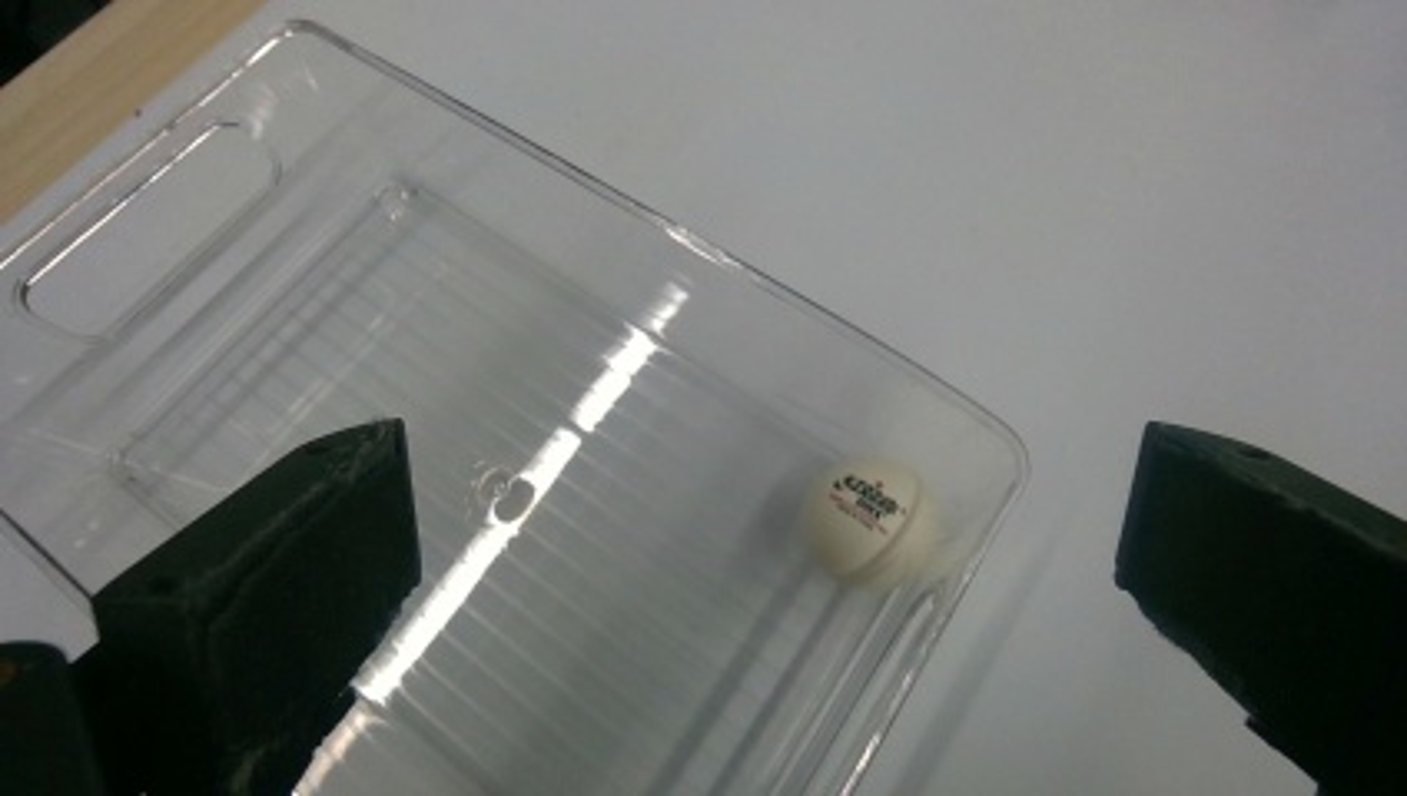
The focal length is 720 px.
Let's figure out how wide the white ball seen at <871, 532> is.
[A] 2 cm
[B] 13 cm
[C] 4 cm
[D] 7 cm
Answer:
[C] 4 cm
Need depth of the white ball seen at <871, 532> from the camera.
[A] 6 cm
[B] 20 cm
[C] 36 cm
[D] 11 cm
Answer:
[B] 20 cm
I'd like to know the distance between the tray seen at <340, 263> and the white ball seen at <871, 532>.
[A] 11 cm
[B] 48 cm
[C] 23 cm
Answer:
[C] 23 cm
